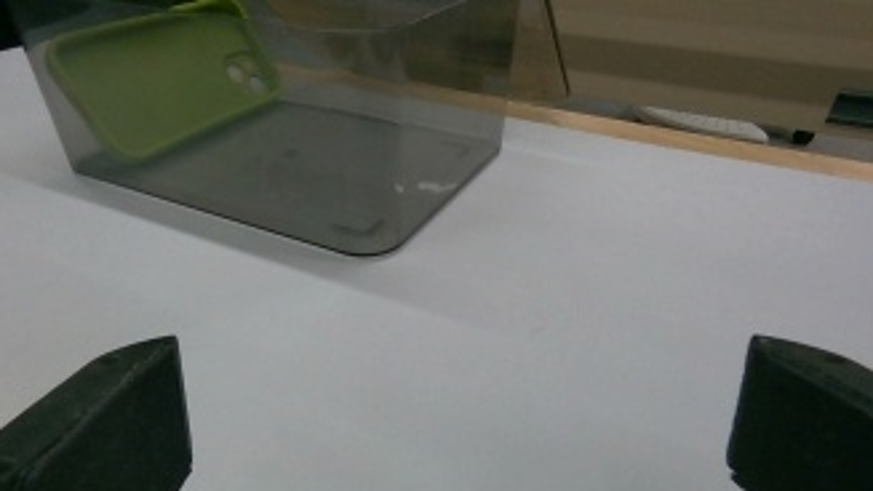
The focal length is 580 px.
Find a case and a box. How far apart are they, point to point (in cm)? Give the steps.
Case: at (158, 73), depth ≈ 26.1 cm
Box: at (284, 121), depth ≈ 24.3 cm
Gap across the image ≈ 6.7 cm
Depth gap = 26.1 - 24.3 = 1.8 cm
Straight-line distance = √(gap across the image² + depth gap²) = √(6.7² + 1.8²) = 6.9 cm
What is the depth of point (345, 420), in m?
0.194
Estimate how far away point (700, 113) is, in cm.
127.9
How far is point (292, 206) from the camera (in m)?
0.270
